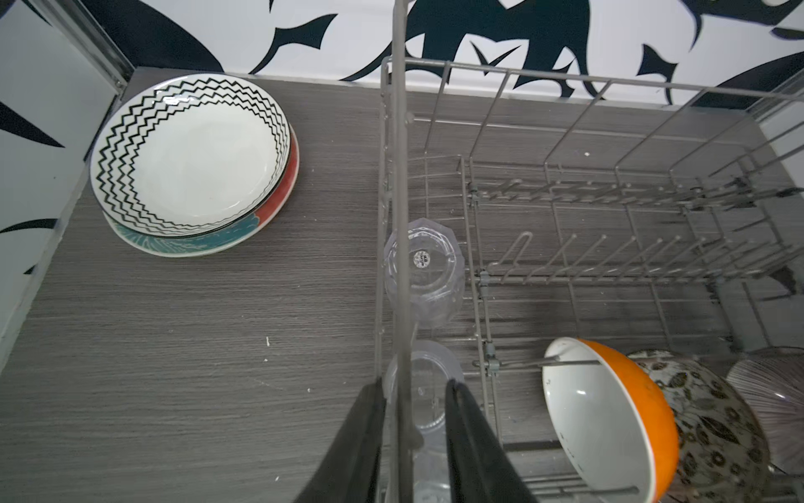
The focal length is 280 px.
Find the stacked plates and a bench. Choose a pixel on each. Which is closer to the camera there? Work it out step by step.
Stacked plates: pixel (191, 152), depth ≈ 36.0 cm
Bench: pixel (174, 370), depth ≈ 29.2 cm
Comparison: 29.2 < 36.0
Answer: bench
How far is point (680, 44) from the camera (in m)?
0.471
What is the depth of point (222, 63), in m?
0.440
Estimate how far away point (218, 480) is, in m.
0.263
